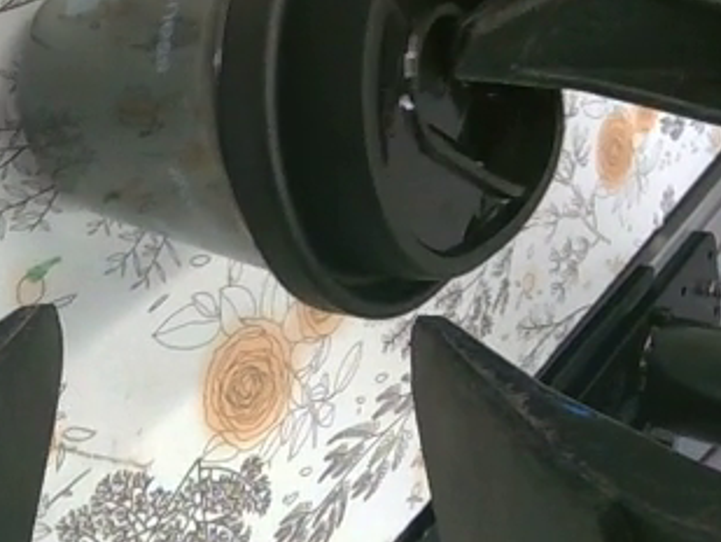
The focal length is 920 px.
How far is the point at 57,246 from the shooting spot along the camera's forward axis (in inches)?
9.12

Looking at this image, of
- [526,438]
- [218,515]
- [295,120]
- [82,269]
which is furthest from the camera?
[218,515]

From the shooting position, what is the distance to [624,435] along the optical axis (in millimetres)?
100

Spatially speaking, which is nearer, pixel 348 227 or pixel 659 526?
pixel 659 526

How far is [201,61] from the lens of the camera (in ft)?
0.509

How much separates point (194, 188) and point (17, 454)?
6.8 centimetres

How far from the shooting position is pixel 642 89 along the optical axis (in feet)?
0.600

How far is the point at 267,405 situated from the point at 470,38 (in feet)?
0.555

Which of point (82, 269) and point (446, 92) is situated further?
point (82, 269)

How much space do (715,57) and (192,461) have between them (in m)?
0.183

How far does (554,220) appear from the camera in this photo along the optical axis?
43.7 cm

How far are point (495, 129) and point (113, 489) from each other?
0.497 ft

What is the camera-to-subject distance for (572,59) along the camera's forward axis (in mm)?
176

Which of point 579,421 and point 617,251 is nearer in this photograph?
point 579,421

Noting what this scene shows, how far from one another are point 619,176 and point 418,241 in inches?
13.52

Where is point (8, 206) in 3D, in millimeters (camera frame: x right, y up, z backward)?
(-88, 16, -219)

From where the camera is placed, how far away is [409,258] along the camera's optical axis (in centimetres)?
16.2

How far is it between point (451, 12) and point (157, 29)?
0.179 feet

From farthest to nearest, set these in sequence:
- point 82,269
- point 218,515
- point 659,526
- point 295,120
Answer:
point 218,515
point 82,269
point 295,120
point 659,526

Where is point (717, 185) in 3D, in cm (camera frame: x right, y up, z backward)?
(21.8, 5.3, -59.2)

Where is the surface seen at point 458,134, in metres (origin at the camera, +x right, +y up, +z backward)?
(0.018, 0.026, -0.175)

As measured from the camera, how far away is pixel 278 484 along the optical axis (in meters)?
0.313

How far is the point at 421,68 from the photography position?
0.538 ft
